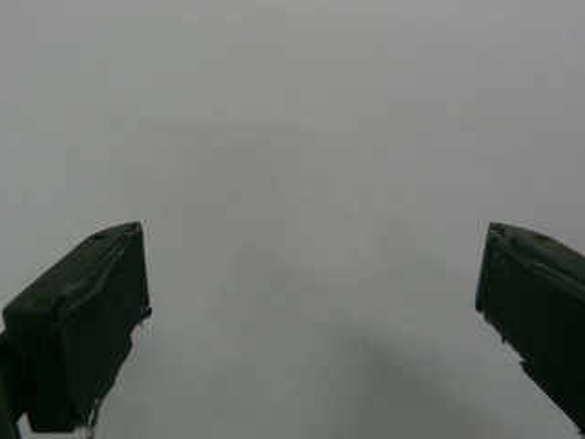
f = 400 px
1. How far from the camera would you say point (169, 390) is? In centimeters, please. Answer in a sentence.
The z-distance from the camera to point (169, 390) is 11.4 centimeters.
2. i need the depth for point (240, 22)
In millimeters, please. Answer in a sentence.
In this image, the depth of point (240, 22) is roughly 207 millimeters.
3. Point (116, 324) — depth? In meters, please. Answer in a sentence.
Point (116, 324) is at a depth of 0.076 meters.
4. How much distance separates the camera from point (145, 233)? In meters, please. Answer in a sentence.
Point (145, 233) has a depth from the camera of 0.138 meters.
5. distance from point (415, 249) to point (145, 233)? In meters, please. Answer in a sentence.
The segment joining point (415, 249) and point (145, 233) has a length of 0.099 meters.
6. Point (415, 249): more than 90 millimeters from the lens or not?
Yes
